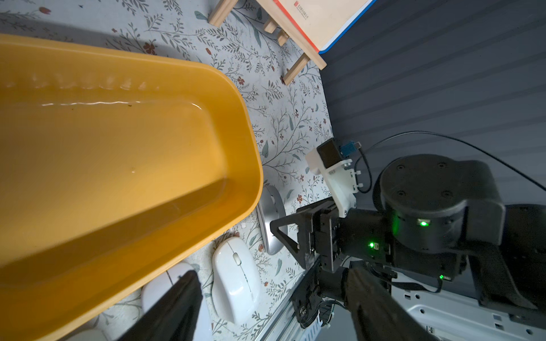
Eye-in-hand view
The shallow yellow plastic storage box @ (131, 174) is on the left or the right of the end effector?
left
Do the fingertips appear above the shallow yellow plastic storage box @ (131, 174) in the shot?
no
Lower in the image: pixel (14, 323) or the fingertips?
pixel (14, 323)
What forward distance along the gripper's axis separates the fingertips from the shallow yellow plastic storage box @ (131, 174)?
10.8 centimeters
